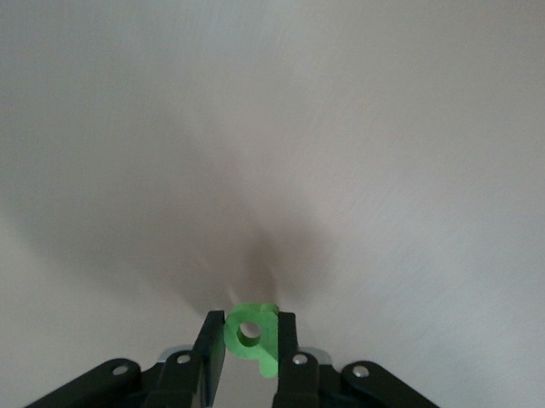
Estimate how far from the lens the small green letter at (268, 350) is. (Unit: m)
roughly 0.151 m
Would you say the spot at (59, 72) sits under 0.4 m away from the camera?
yes
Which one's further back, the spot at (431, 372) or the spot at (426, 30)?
the spot at (431, 372)
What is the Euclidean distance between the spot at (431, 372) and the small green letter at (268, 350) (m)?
roughly 0.091 m
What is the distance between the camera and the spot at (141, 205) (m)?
roughly 0.167 m
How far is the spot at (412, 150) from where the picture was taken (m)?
roughly 0.159 m
